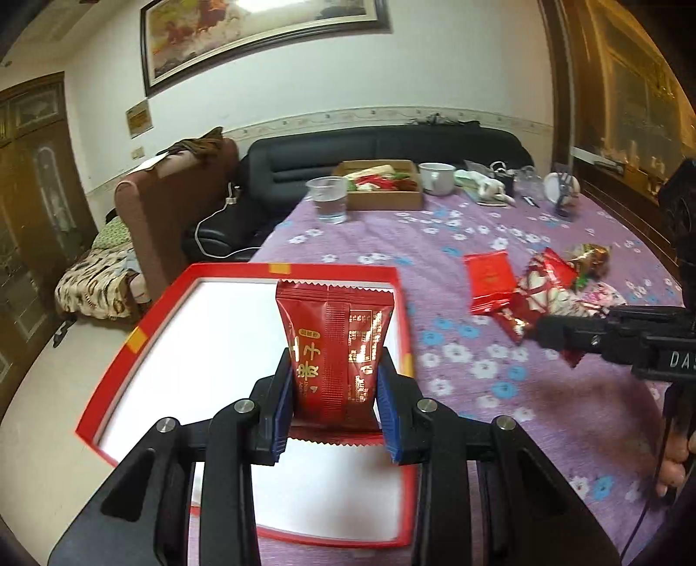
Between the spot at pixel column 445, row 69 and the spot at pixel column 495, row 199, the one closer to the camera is the spot at pixel column 495, row 199.
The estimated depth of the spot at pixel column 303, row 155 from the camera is 5 feet.
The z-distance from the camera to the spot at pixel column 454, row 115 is 5 feet.
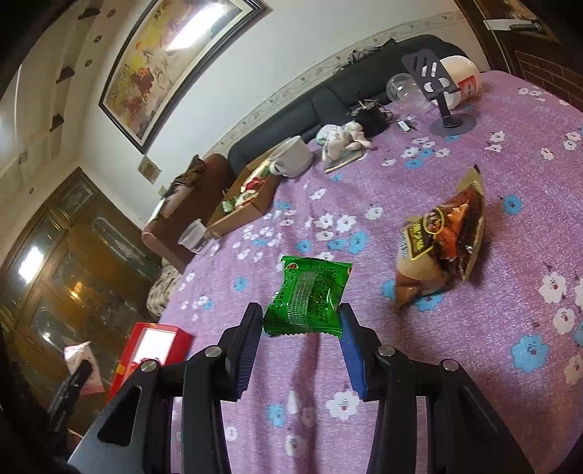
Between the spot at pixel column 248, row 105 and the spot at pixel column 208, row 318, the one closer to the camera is the spot at pixel column 208, row 318.
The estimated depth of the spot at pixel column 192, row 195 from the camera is 5 feet.
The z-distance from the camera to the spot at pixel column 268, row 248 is 1 foot.
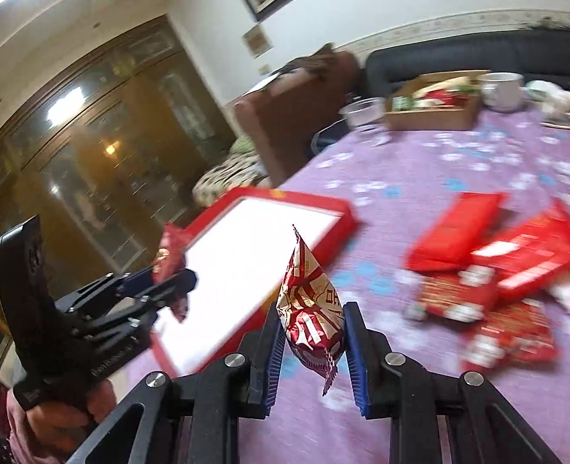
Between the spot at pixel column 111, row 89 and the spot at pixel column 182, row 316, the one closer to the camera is the spot at pixel column 182, row 316.
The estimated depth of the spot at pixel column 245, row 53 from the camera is 8 feet.
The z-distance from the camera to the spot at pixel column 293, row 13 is 5 feet.
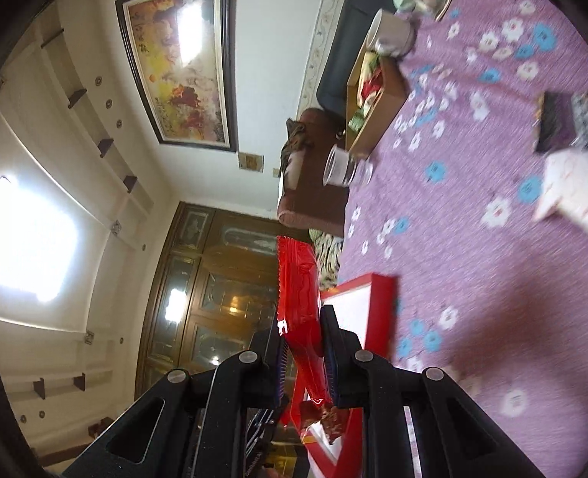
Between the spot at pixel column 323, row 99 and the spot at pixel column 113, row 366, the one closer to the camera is the spot at pixel column 323, row 99.
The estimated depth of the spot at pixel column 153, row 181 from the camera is 9 feet.
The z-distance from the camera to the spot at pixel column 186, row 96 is 6 feet.
